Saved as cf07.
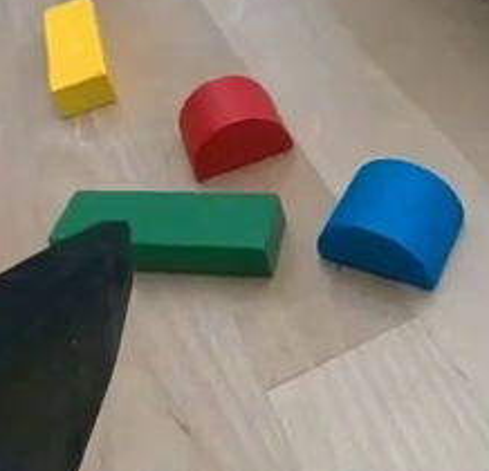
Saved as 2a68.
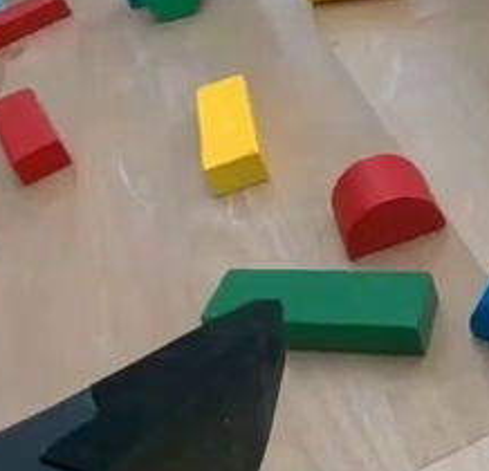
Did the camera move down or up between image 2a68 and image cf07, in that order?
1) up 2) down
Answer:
2)
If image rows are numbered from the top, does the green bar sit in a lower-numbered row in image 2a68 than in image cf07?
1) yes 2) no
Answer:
2)
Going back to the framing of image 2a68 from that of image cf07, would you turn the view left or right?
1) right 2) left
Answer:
2)
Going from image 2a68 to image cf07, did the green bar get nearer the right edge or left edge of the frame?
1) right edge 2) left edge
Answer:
2)
